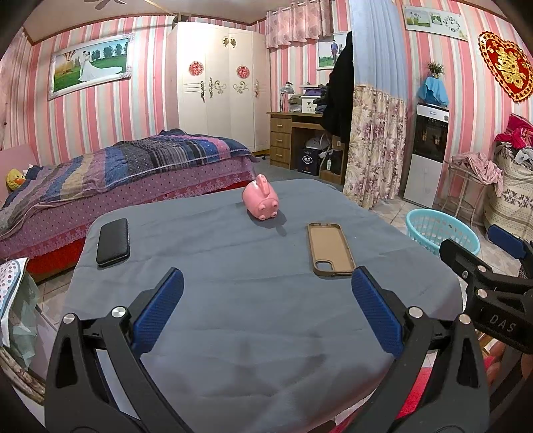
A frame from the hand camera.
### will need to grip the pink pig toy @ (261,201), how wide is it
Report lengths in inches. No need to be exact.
I'd estimate 3in.

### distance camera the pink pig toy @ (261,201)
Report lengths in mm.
Approximately 445mm.

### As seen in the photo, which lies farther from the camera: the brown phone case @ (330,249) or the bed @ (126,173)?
It's the bed.

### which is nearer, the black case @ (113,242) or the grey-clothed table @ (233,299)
I'd say the grey-clothed table.

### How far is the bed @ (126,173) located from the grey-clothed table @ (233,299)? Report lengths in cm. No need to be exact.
It's about 108cm.

